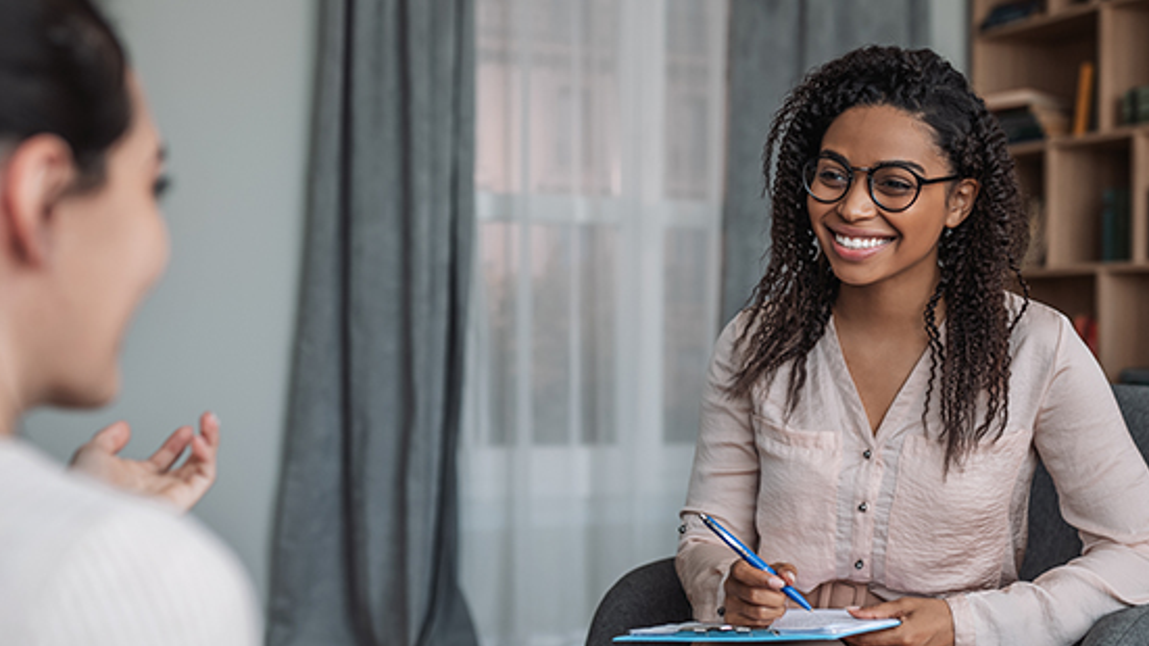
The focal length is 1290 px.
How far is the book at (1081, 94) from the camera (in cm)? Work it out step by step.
Opposite edges: (1089, 61), (1080, 136)
Actual span ≈ 22.2 cm
Span in the image = √((1089 - 1080)² + (136 - 61)²) = 76 px
Depth = focal length × actual span / span in the image = 1290 × 22.2 / 76 = 376.8 cm
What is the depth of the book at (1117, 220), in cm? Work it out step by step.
Opposite edges: (1115, 187), (1116, 261)
Actual span ≈ 21.2 cm
Span in the image = √((1116 - 1115)² + (261 - 187)²) = 74 px
Depth = focal length × actual span / span in the image = 1290 × 21.2 / 74 = 369.6 cm
